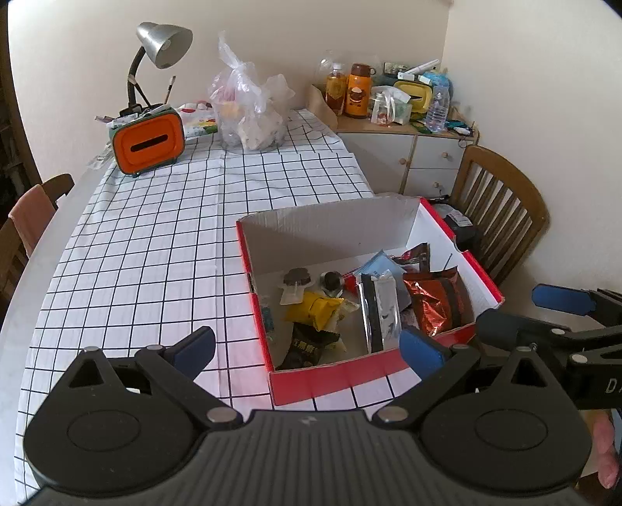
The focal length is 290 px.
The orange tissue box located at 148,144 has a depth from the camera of 60 centimeters.
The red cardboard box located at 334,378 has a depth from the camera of 27 centimeters.
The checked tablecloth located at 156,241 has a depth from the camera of 48 centimeters.
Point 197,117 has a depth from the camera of 85 centimeters.
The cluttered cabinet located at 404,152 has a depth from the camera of 92 centimeters.
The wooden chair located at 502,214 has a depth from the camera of 86 centimeters.
